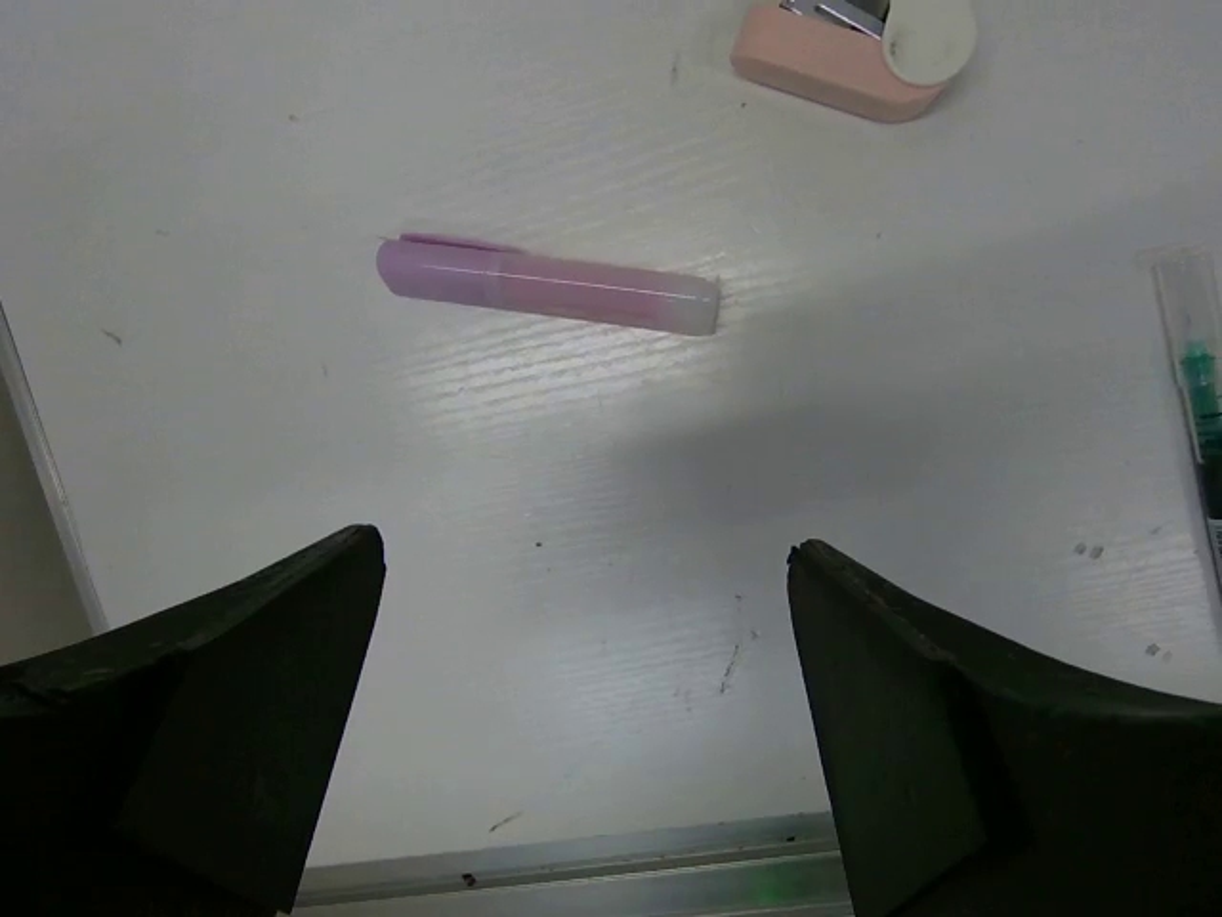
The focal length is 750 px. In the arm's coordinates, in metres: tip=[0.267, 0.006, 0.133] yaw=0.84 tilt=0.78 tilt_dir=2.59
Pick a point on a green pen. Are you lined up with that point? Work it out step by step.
Green pen: at (1186, 281)
Spot straight below the gripper: (655, 470)
Gap right in the image ~ 0.166 m
Gap up in the image ~ 0.065 m
Image right, in the arm's axes = (cos(yaw), sin(yaw)) = (cos(0.84), sin(0.84)) = (0.667, 0.745)
Image up, in the arm's axes = (-sin(yaw), cos(yaw)) = (-0.745, 0.667)
Move = gap right * image right + gap up * image up = 0.166 * (0.667, 0.745) + 0.065 * (-0.745, 0.667) = (0.062, 0.167) m
Target = tip + move = (0.267, 0.006) + (0.062, 0.167) = (0.329, 0.173) m
Distance to move = sqrt(0.062**2 + 0.167**2) = 0.178 m
Lined up (within 0.02 m)? 0.178 >= 0.02, so no
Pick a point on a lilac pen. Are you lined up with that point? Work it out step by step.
Lilac pen: at (440, 268)
Spot straight below the gripper: (655, 470)
Gap right in the image ~ -0.072 m
Gap up in the image ~ 0.071 m
Image right, in the arm's axes = (cos(yaw), sin(yaw)) = (cos(0.84), sin(0.84)) = (0.667, 0.745)
Image up, in the arm's axes = (-sin(yaw), cos(yaw)) = (-0.745, 0.667)
Move = gap right * image right + gap up * image up = -0.072 * (0.667, 0.745) + 0.071 * (-0.745, 0.667) = (-0.101, -0.006) m
Target = tip + move = (0.267, 0.006) + (-0.101, -0.006) = (0.166, 0.000) m
Distance to move = sqrt((-0.101)**2 + (-0.006)**2) = 0.101 m
Lined up (within 0.02 m)? 0.101 >= 0.02, so no
